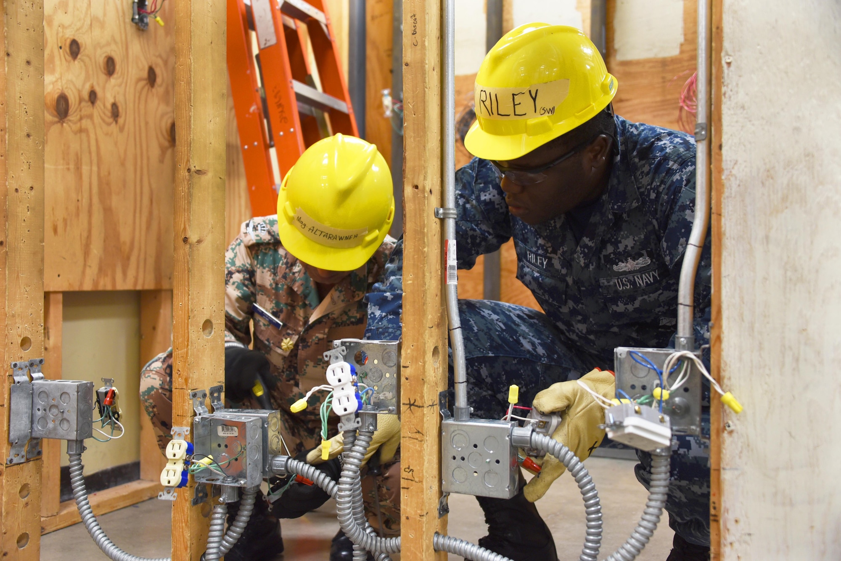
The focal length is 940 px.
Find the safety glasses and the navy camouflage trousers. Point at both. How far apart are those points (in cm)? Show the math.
Safety glasses: pixel (534, 172), depth ~ 157.7 cm
Navy camouflage trousers: pixel (552, 363), depth ~ 175.4 cm
Difference across the image ~ 34.2 cm
Depth difference = 175.4 - 157.7 = 17.7 cm
Straight-line distance = sqrt(difference across the image**2 + depth difference**2) = sqrt(34.2**2 + 17.7**2) = 38.5 cm
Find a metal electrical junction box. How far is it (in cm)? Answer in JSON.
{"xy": [650, 380], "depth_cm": 118.0}
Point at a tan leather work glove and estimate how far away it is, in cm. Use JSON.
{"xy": [572, 424], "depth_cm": 129.9}
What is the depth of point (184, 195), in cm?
141.3
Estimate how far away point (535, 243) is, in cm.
178.8
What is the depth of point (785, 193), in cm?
111.3
